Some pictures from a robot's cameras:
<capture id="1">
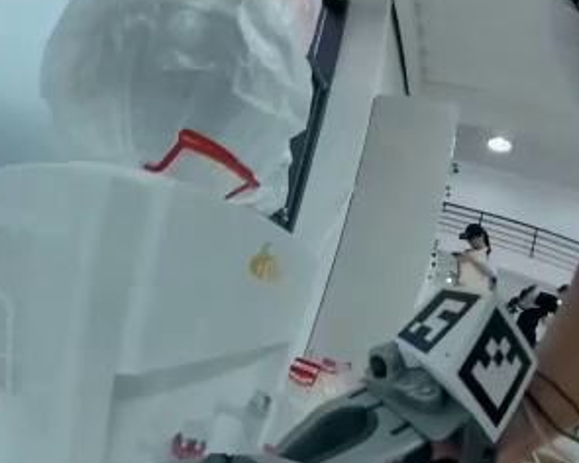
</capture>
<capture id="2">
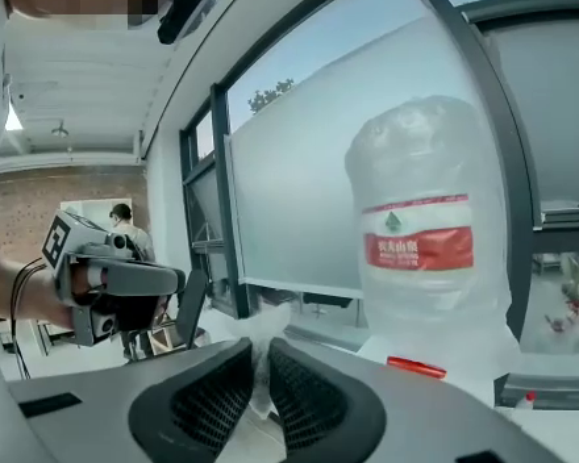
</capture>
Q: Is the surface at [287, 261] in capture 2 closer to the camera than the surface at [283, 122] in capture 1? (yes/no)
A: no
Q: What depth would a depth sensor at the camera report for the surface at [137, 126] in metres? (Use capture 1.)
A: approx. 0.220 meters
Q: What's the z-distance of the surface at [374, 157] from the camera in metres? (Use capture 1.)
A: approx. 1.518 meters
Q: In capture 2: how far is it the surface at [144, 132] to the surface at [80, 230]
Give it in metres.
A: approx. 3.101 meters
